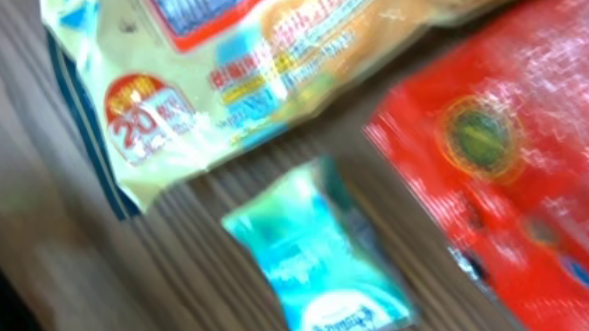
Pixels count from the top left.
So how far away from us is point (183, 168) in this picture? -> Approximately 0.201 meters.
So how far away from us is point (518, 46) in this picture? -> Approximately 0.149 meters.
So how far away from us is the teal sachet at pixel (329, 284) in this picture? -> Approximately 0.175 meters.
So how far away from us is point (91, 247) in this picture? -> Approximately 0.261 meters.
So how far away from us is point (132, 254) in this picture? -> Approximately 0.250 meters.
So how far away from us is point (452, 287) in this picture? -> Approximately 0.191 meters.
